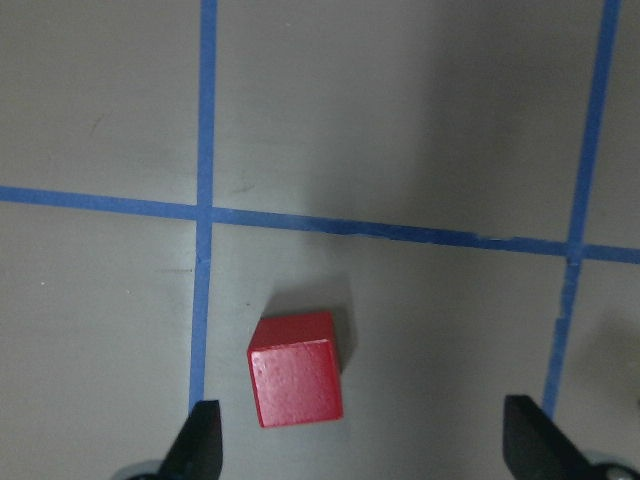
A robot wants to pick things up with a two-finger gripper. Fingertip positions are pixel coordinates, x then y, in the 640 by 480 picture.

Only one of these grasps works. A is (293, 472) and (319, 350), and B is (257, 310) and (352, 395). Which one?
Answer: B

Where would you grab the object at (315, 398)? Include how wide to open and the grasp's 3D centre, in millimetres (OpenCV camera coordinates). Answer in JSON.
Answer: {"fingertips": [[242, 368], [357, 355]], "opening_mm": 73, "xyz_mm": [-14, 75, 290]}

